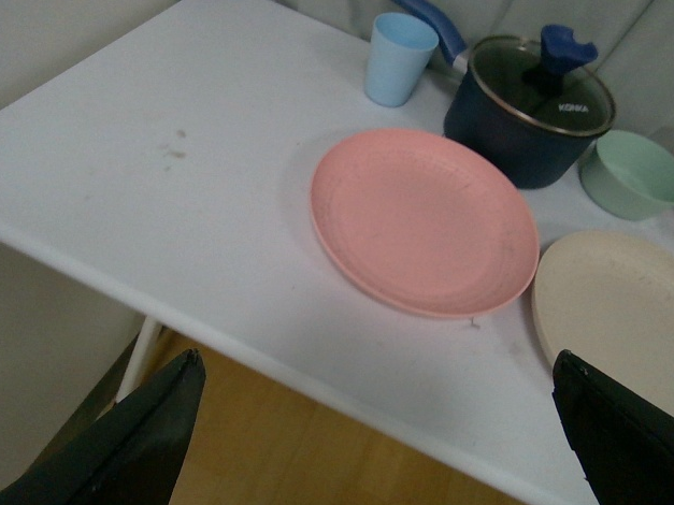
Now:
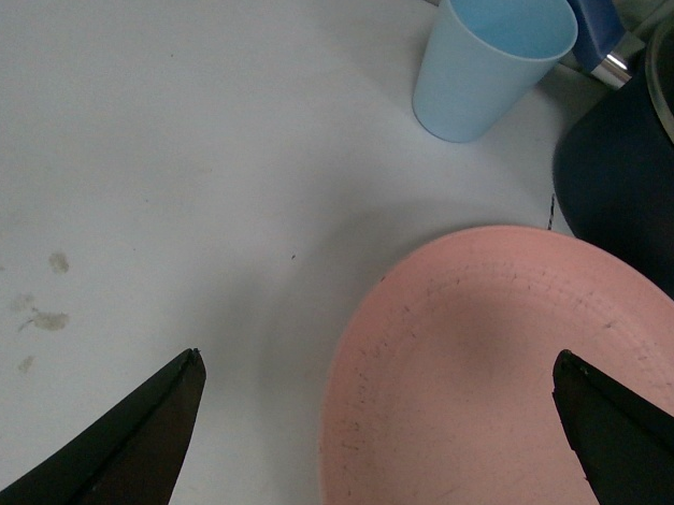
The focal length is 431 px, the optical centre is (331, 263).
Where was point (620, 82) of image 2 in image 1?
[465, 70]
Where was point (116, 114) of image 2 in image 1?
[207, 79]
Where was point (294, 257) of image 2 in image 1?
[298, 144]
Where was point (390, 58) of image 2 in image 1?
[354, 68]
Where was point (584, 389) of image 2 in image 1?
on the gripper
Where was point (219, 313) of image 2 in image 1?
[260, 161]
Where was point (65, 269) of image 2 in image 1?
[184, 136]
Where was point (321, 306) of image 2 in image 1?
[312, 164]
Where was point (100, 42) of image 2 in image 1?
[198, 49]
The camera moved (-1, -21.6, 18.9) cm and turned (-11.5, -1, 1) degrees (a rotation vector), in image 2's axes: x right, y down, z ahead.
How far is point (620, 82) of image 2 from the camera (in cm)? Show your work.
Same point in image 1: (465, 70)
Lens distortion: small
Corrected for the turn = (465, 70) rotated by (11.5, 1, -1) degrees = (486, -50)
Shift in x = 486 - 620 = -134 px
Pixels from centre = 486 - 331 = 155 px
Depth = (focal length × move right - pixels from centre × move ahead) / shift = (431 × (-1) - 155 × 18.9) / (-134) = (-431 - 2929.5) / (-134) = -3360.5 / (-134) = 25.1 cm
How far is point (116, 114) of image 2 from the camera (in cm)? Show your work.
Same point in image 1: (207, 79)
Lens distortion: small
Corrected for the turn = (207, 79) rotated by (11.5, 1, -1) degrees = (197, -31)
Shift in y = -31 - 114 = -145 px
Pixels from centre = -31 - 263 = -294 px
Depth = (focal length × move down - pixels from centre × move ahead) / shift = (431 × (-21.6) - (-294) × 18.9) / (-145) = (-9309.6 - (-5556.6)) / (-145) = -3753 / (-145) = 25.9 cm
